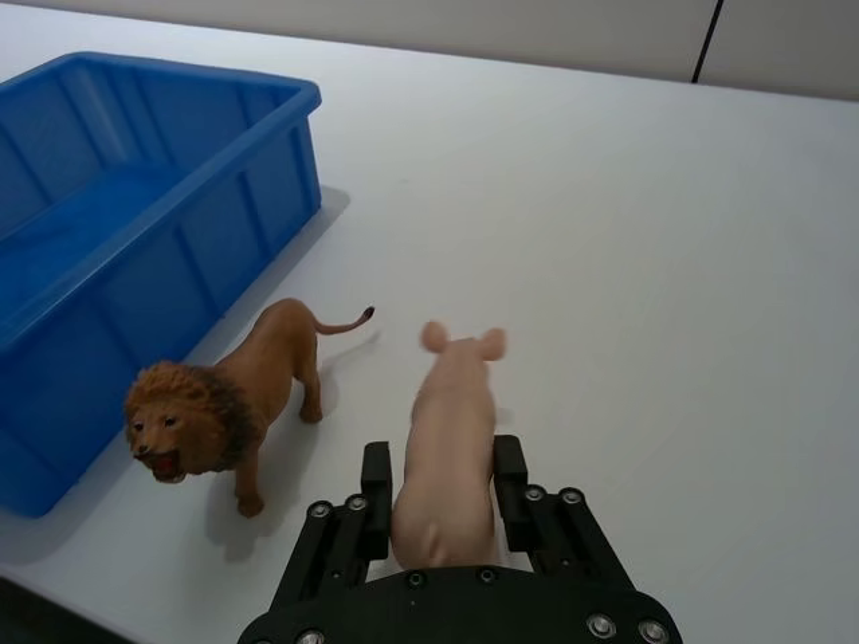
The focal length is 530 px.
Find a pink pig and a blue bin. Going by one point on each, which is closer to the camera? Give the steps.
Pink pig: at (450, 430), depth ≈ 16.3 cm
Blue bin: at (200, 87), depth ≈ 30.7 cm
Comparison: 16.3 < 30.7
Answer: pink pig
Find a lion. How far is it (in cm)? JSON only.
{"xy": [234, 396], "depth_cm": 16.0}
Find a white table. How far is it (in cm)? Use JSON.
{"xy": [643, 203], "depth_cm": 32.6}
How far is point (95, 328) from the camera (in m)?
0.191
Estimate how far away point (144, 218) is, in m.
0.202
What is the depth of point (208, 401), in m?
0.151
